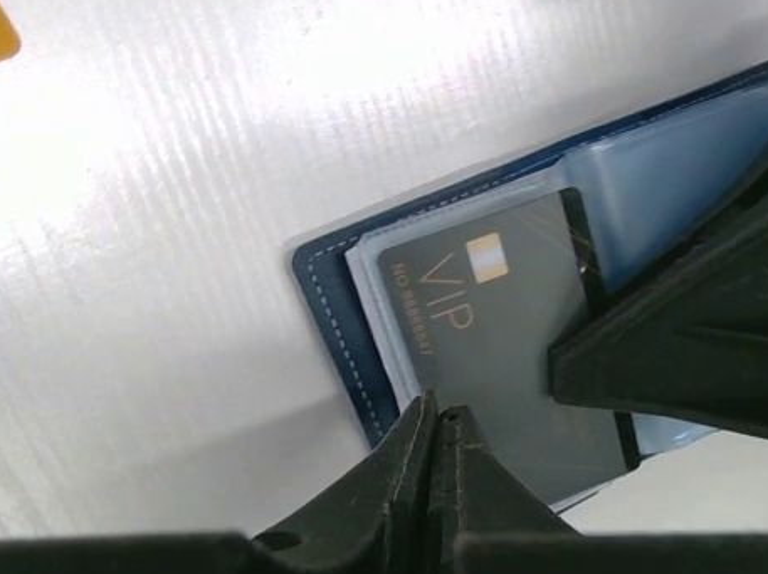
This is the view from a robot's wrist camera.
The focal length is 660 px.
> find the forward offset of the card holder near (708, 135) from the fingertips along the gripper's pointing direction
80 millimeters
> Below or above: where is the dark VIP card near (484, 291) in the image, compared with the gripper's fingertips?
Above
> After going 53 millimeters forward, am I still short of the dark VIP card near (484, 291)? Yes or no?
No
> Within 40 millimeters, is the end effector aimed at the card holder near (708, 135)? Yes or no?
No
